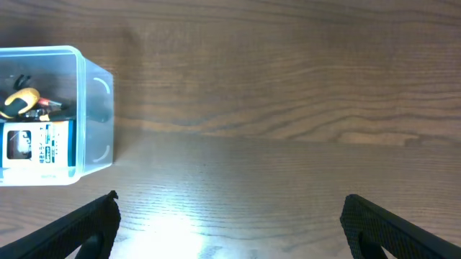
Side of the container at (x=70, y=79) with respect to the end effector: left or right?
Left

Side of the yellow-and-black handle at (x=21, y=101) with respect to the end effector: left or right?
Left

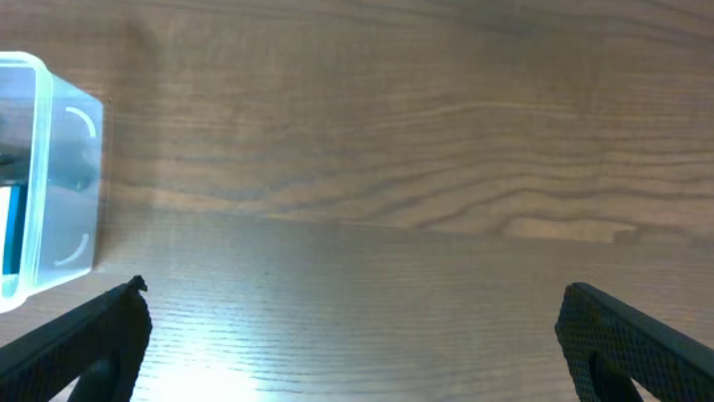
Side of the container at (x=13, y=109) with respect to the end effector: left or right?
Left

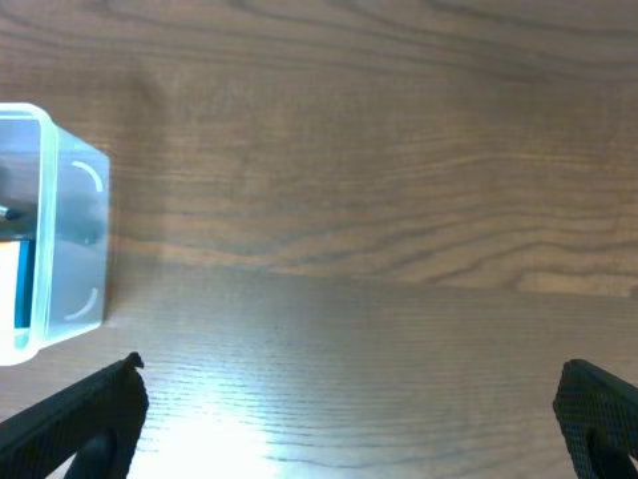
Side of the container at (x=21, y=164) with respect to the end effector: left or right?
Left

